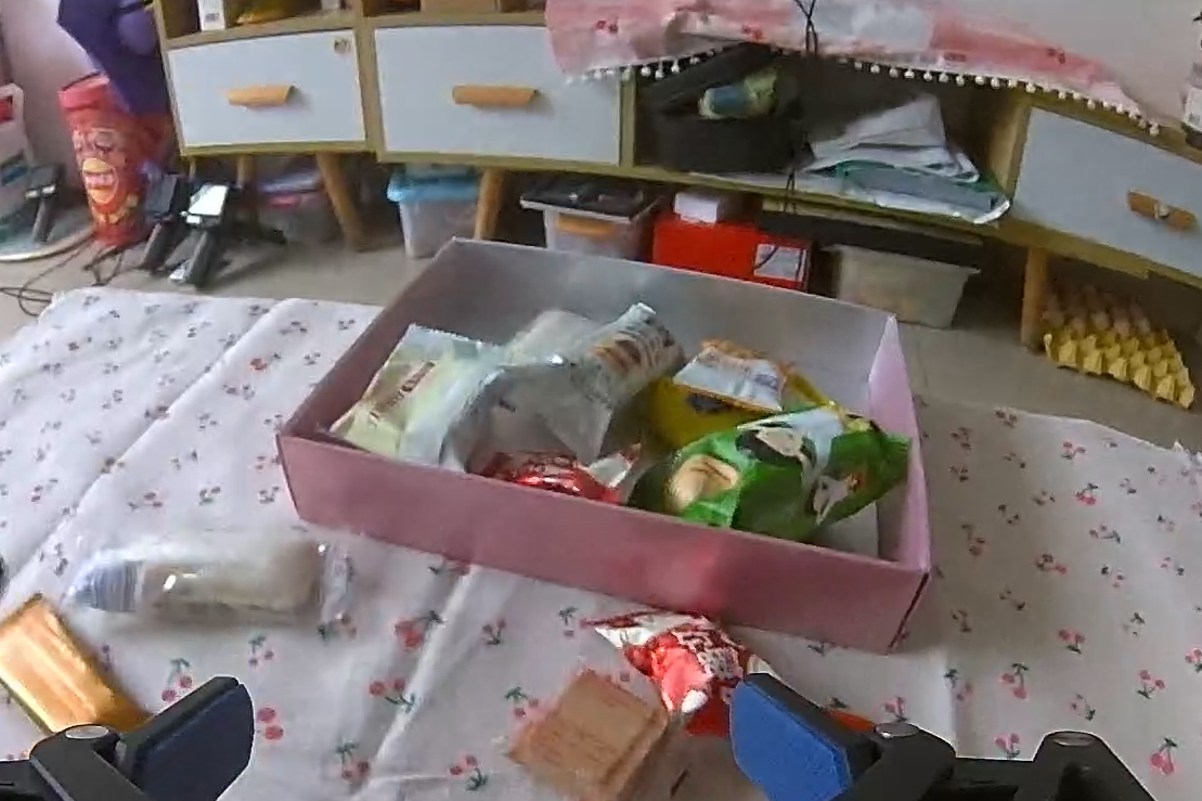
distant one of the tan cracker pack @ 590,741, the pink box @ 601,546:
pink box
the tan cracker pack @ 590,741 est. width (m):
0.036
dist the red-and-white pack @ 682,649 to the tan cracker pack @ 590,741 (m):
0.044
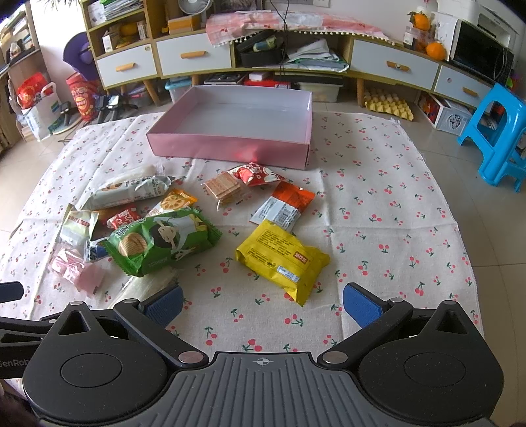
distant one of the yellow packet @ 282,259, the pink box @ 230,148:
pink box
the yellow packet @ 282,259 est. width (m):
0.054
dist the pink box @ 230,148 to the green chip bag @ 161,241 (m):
0.180
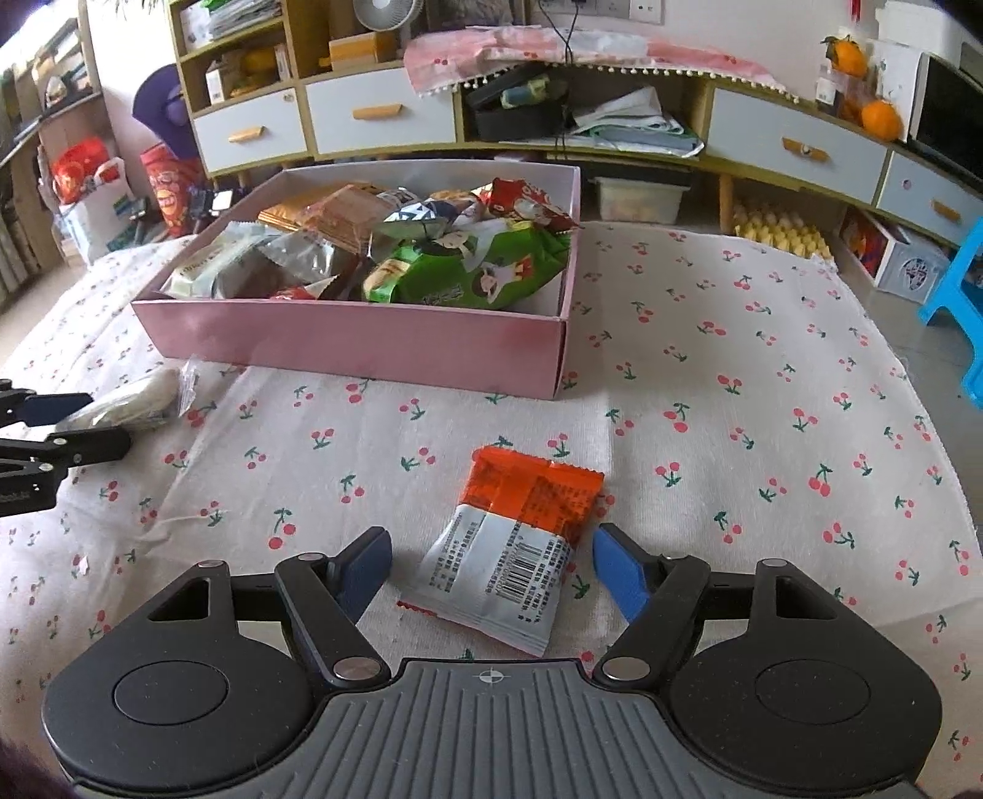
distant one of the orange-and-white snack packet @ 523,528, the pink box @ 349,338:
pink box
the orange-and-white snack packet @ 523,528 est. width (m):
0.043
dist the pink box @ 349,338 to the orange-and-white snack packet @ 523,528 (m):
0.116
